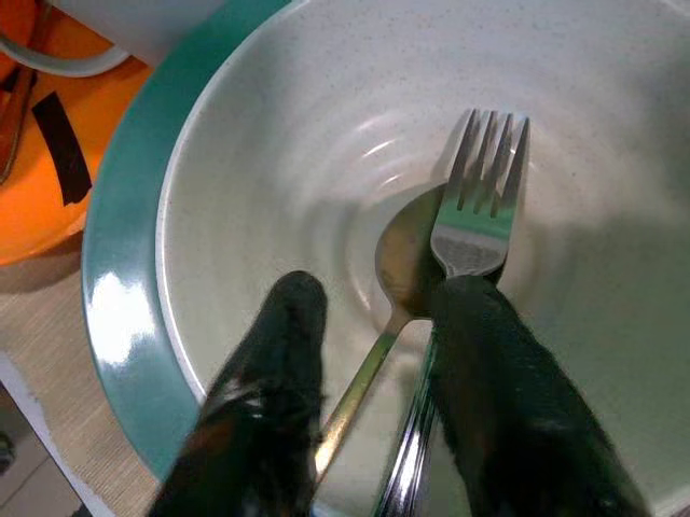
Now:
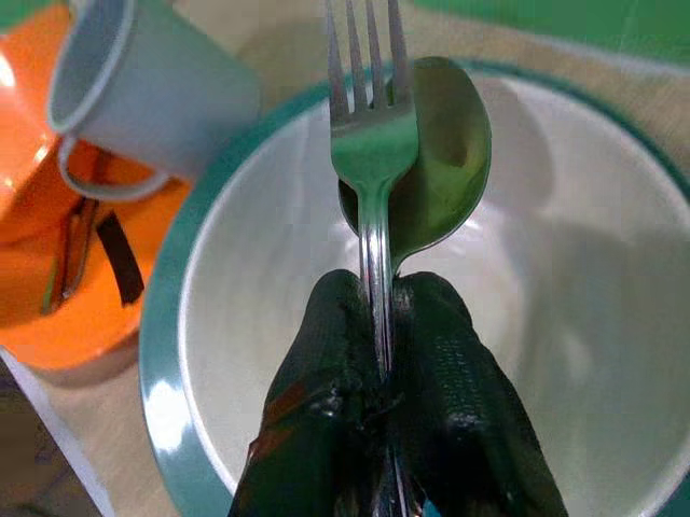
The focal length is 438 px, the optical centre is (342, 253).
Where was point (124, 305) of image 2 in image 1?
[66, 203]
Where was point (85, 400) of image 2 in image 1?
[16, 306]
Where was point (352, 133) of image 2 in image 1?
moved
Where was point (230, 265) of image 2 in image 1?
[202, 159]
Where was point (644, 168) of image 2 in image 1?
out of view
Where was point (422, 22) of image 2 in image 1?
out of view
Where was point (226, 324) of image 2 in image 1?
[193, 229]
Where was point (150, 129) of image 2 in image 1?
out of view
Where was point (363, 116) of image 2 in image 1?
moved
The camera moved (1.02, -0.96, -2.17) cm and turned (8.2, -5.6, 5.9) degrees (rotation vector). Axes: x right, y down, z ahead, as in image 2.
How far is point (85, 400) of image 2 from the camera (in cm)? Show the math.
Match in image 1: (16, 306)
Lens distortion: small
Without the rotation = (16, 306) rotated by (-8.2, 5.6, -5.9) degrees = (79, 396)
Parallax in x = 79 - 85 = -6 px, too small to triangulate
Estimated depth ≈ 24.2 cm
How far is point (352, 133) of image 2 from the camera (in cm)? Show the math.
Match in image 1: it moved, so can't triangulate
Estimated depth ≈ 11.3 cm
